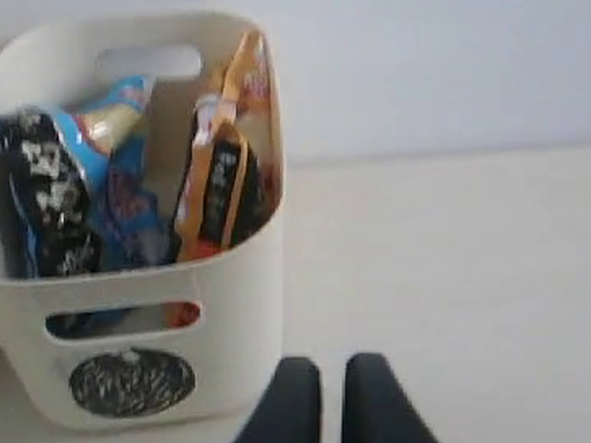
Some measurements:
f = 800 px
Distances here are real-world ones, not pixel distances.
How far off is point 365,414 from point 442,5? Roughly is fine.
52 cm

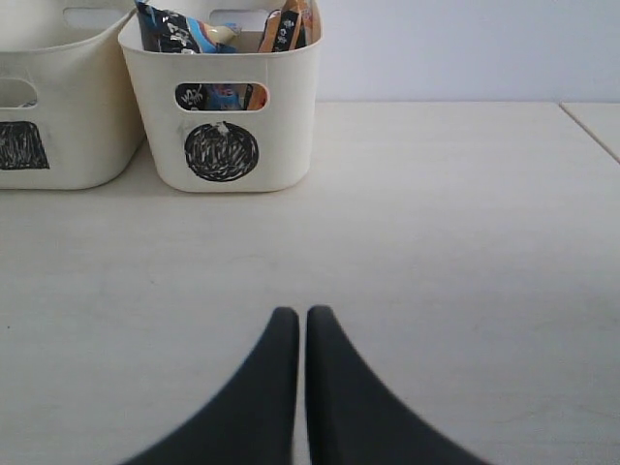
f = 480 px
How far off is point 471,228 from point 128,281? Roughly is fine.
30 cm

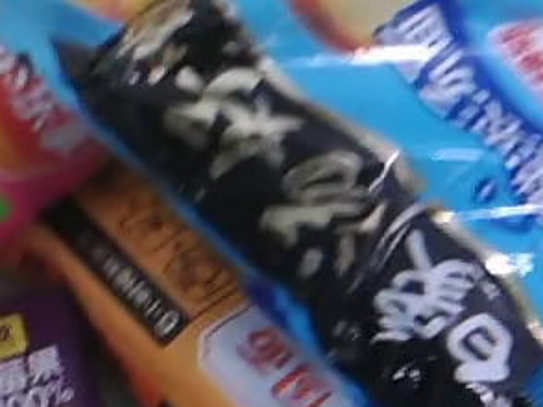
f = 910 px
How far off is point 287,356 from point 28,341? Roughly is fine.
7 cm

